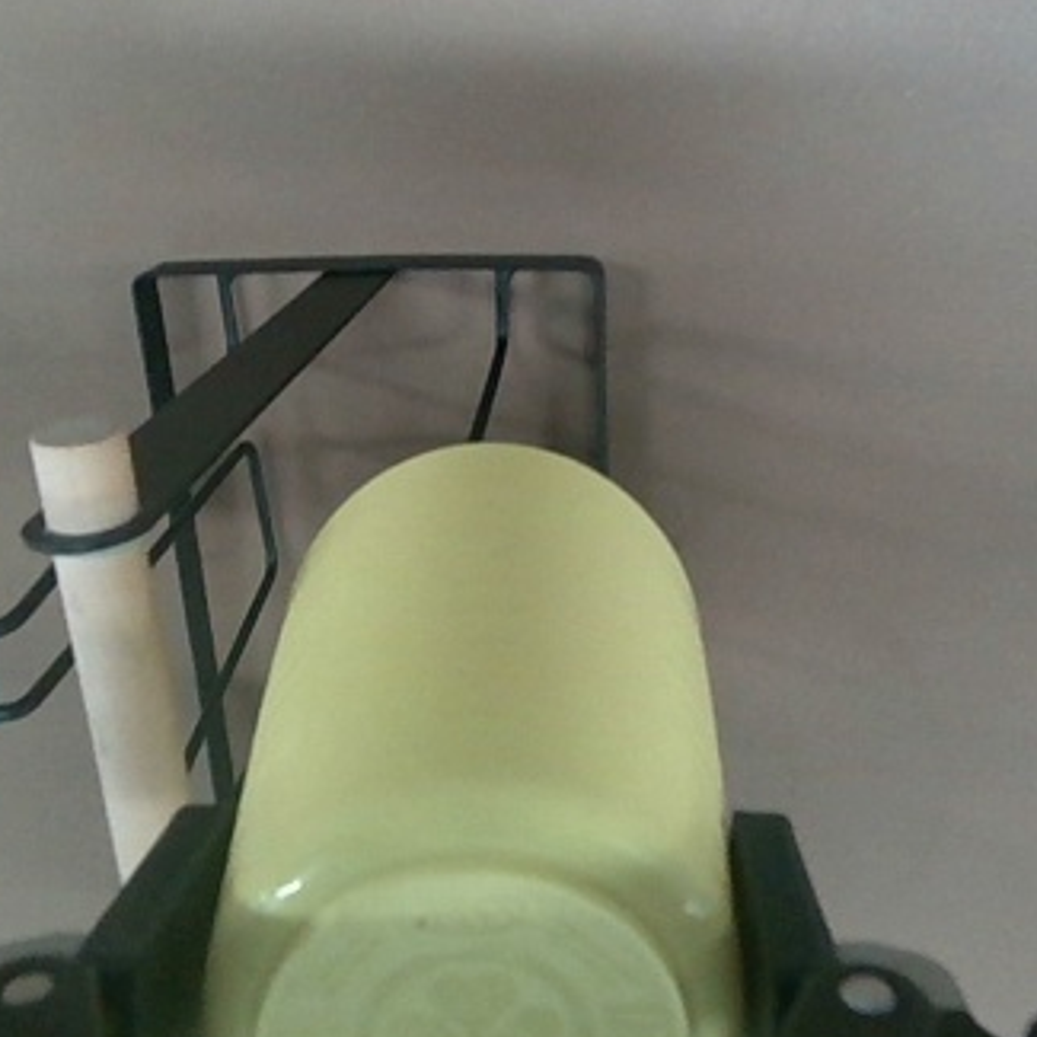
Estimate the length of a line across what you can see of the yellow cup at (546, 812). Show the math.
True size ≈ 5.9 cm
Edges: (240, 812), (722, 812)
Apparent size = 722 - 240 = 482 px
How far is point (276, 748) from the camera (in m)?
0.158
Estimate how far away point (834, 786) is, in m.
0.387
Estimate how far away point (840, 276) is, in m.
0.333
